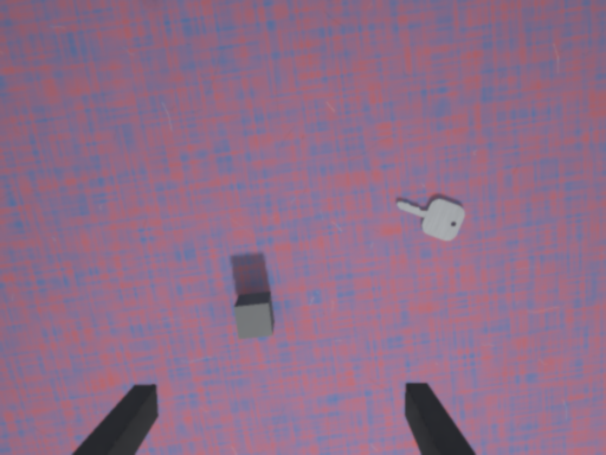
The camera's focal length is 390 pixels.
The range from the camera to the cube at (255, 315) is 11.1 inches.
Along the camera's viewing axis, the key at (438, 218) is 11.6 inches out.
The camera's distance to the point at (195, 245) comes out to 11.7 inches.
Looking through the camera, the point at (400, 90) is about 11.0 inches away.
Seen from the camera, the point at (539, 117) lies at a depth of 11.2 inches.
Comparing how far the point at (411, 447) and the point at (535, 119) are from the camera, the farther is the point at (411, 447).
